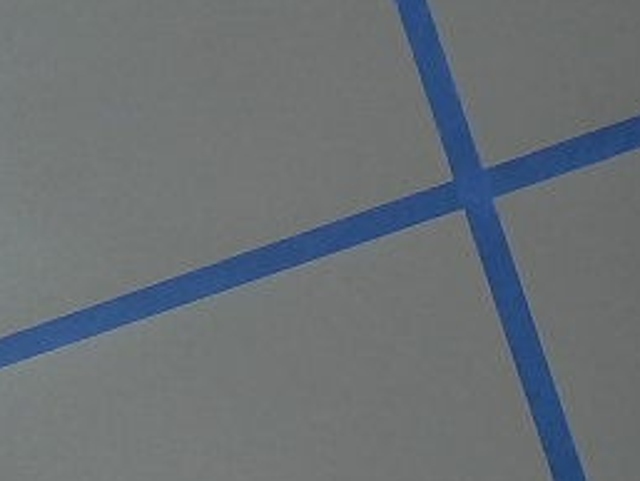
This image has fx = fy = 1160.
Checking: how far is the spot at (83, 61) from the spot at (427, 173), in m? Number only.
Answer:
0.127
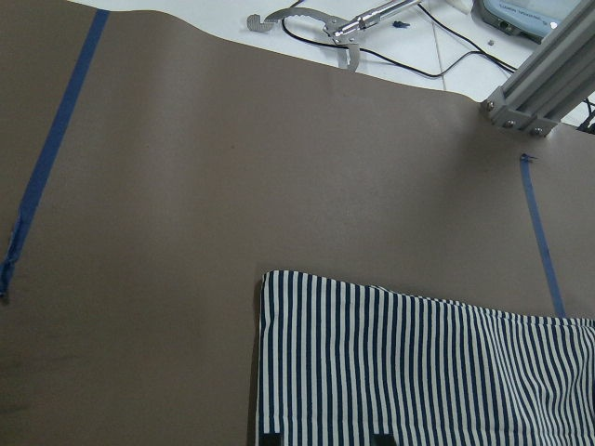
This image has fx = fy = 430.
Checking: how far is the spot at (555, 374) from the spot at (318, 373), in m? Number only.
Answer:
0.186
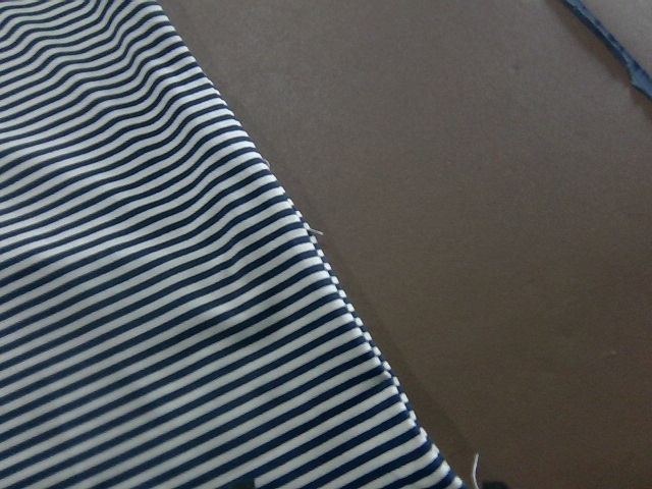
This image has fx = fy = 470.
Checking: how far is the spot at (168, 129) from the spot at (156, 462), in m? Number only.
Answer:
0.132
